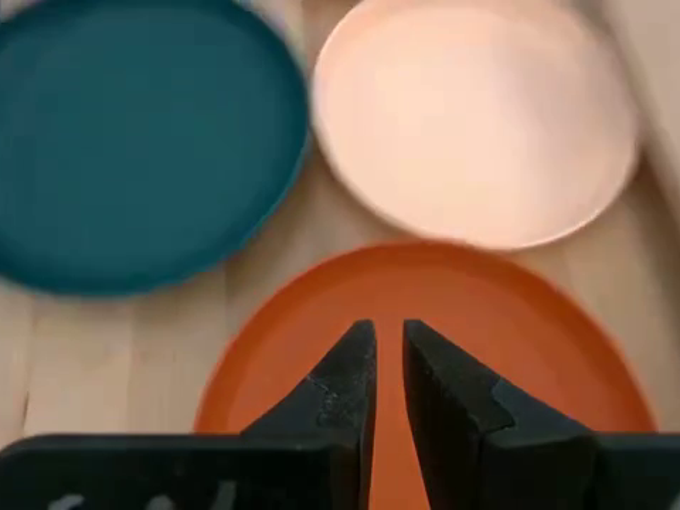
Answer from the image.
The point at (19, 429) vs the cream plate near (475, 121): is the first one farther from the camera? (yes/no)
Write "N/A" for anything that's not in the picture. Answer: No.
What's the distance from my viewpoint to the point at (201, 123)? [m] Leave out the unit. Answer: 0.254
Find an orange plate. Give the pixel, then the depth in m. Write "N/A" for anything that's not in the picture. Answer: (495, 326), 0.221 m
